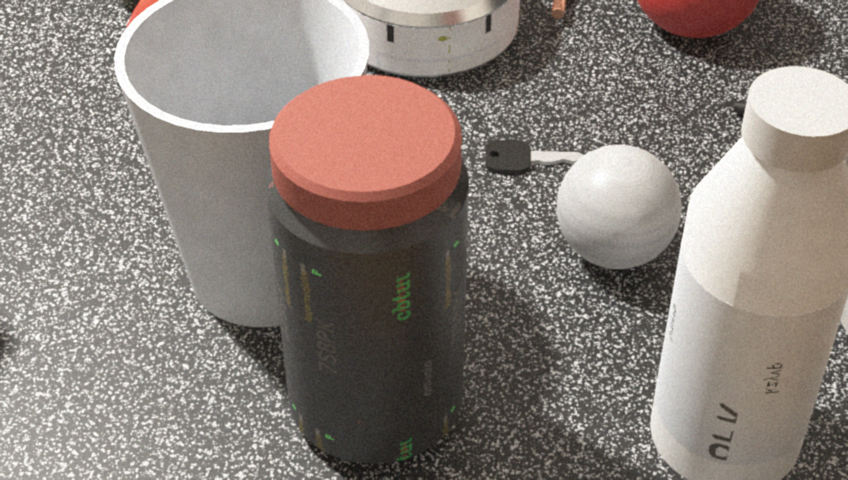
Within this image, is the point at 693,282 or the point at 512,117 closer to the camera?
the point at 693,282

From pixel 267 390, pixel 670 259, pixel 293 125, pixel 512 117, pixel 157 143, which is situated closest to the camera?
pixel 293 125

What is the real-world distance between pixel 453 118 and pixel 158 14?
0.431ft

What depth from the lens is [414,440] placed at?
18.48 inches

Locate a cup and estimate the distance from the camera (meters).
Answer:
(227, 87), 0.522 meters

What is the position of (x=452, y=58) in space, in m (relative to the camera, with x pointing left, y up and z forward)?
(-0.012, 0.079, 0.618)

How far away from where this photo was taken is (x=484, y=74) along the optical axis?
2.070ft

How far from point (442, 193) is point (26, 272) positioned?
21.2 cm

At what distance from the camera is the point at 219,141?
44.5 centimetres

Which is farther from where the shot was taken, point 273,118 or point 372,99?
point 273,118

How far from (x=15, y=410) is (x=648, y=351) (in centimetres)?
22.6

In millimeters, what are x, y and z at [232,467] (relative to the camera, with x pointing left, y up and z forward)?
(65, -77, 479)

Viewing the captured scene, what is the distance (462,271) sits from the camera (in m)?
0.438

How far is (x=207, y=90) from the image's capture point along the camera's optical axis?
519mm

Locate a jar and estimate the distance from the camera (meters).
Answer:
(370,265), 0.406 meters

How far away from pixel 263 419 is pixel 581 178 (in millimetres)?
145

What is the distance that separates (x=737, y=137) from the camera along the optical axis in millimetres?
600

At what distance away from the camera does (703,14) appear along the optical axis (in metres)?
0.619

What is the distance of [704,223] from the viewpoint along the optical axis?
41.0cm
